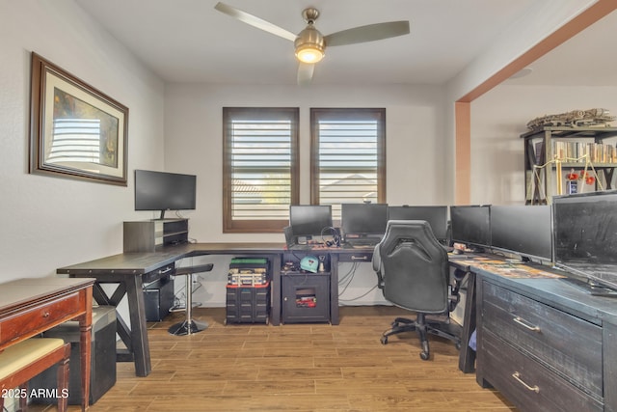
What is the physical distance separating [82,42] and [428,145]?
142 inches

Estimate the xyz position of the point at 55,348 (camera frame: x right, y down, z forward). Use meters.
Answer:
(-1.33, 0.75, 1.49)

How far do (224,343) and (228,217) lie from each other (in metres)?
1.51

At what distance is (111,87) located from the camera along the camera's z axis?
8.41ft

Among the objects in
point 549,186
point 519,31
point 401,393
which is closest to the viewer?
point 401,393

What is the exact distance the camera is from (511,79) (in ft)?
10.9

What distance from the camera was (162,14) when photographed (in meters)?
2.27

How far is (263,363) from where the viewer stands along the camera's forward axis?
225 centimetres

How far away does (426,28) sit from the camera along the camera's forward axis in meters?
2.43

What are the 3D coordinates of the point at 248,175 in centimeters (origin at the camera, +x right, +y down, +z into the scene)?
(-77, -39, 362)

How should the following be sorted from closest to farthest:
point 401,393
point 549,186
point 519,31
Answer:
point 401,393 → point 519,31 → point 549,186

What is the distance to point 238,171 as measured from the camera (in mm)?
3605

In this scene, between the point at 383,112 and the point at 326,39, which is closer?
the point at 326,39

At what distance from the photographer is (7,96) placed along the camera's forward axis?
1.64 meters

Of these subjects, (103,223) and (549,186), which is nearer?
(103,223)

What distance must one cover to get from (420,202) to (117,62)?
3.60 metres

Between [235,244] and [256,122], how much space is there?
5.14ft

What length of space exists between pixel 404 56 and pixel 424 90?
860mm

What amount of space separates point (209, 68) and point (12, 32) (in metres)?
1.71

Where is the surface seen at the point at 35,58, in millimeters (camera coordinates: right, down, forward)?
(-1733, -935, 1796)

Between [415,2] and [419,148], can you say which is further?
[419,148]

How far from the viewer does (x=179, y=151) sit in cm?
355

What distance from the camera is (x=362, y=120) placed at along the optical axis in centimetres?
365
